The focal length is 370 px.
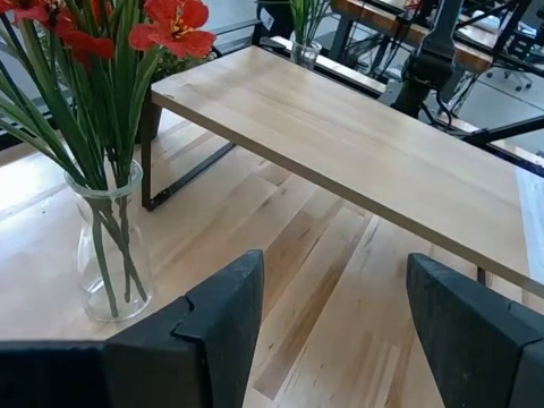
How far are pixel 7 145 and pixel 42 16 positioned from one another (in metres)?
0.35

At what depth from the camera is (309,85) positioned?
1.403ft

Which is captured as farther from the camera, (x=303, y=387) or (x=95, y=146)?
(x=303, y=387)

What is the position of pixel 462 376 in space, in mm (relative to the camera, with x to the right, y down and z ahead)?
(40, 36, 72)

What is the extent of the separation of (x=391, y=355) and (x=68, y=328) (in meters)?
0.29

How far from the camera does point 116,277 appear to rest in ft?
1.00

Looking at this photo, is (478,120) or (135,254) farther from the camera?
(478,120)

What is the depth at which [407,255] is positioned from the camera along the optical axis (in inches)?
18.25

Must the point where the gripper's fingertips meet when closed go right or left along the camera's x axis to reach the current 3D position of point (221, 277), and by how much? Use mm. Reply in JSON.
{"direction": "left", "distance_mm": 32}

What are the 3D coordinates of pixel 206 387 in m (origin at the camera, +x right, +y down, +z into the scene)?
(-0.011, 0.032, 0.064)

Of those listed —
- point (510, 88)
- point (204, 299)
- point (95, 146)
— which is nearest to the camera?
point (204, 299)

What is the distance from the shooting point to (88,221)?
10.49 inches

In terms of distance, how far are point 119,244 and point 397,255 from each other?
32.8 cm

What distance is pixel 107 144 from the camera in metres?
0.24

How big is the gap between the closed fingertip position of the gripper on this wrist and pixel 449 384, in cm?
4.1

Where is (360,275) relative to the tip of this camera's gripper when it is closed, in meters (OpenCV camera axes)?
(0.083, 0.064, 0.312)

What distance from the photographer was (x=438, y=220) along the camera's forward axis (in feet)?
0.95

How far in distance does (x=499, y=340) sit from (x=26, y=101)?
0.815 ft

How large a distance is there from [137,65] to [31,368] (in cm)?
20.6

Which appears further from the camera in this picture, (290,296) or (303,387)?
(290,296)

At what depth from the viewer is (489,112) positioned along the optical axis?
3082 millimetres

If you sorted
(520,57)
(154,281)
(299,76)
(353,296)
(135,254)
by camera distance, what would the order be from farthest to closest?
(520,57) → (299,76) → (353,296) → (154,281) → (135,254)

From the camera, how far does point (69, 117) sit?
21.9 cm

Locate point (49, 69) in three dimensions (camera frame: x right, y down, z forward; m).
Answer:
(-0.115, -0.070, 0.201)

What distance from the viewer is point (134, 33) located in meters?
0.17

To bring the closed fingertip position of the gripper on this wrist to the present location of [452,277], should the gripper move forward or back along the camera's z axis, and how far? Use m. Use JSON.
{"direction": "back", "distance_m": 0.024}

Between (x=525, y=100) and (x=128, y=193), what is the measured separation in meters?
4.10
